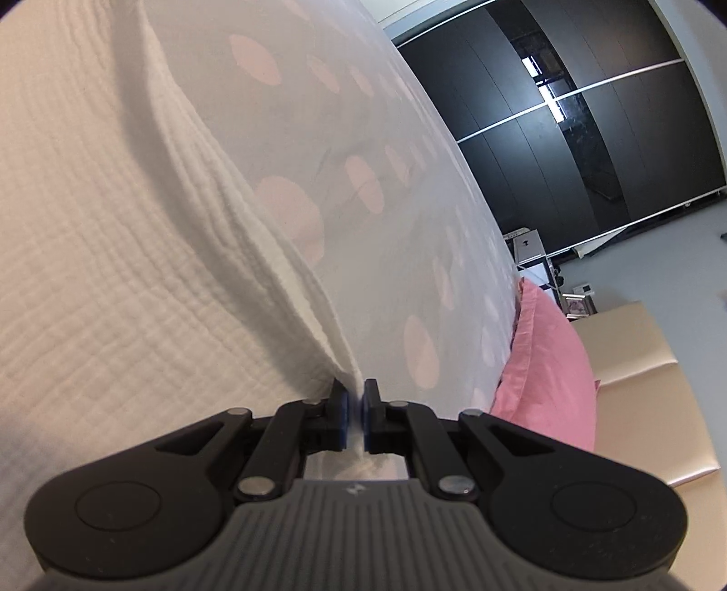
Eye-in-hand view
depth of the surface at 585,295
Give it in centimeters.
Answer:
That's 160.1 cm.
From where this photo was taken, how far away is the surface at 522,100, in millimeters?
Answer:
It's roughly 1643 mm from the lens.
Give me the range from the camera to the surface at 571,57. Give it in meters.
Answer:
Somewhere near 1.361 m.
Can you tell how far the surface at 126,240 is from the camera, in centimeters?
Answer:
Approximately 11.3 cm.
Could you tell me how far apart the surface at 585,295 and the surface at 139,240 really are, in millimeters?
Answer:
Looks like 2008 mm.
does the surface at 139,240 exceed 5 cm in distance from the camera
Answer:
yes
